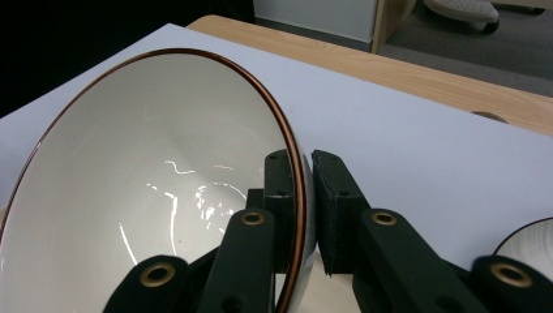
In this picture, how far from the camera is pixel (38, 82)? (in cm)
Looks like 83.0 cm.
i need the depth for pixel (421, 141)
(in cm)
Its depth is about 29.1 cm.
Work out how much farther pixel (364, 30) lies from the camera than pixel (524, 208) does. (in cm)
My estimate is 114.3 cm.
